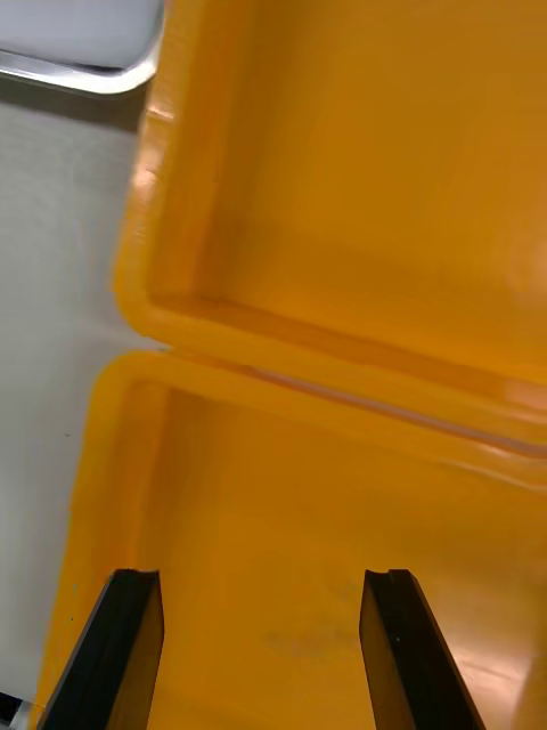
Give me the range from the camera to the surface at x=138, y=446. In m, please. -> 0.247 m
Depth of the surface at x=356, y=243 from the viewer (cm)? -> 24.5 cm
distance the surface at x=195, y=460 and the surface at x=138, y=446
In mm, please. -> 44 mm
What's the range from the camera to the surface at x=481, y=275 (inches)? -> 9.4 in
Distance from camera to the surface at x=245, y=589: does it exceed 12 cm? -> Yep
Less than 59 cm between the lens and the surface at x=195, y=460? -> Yep
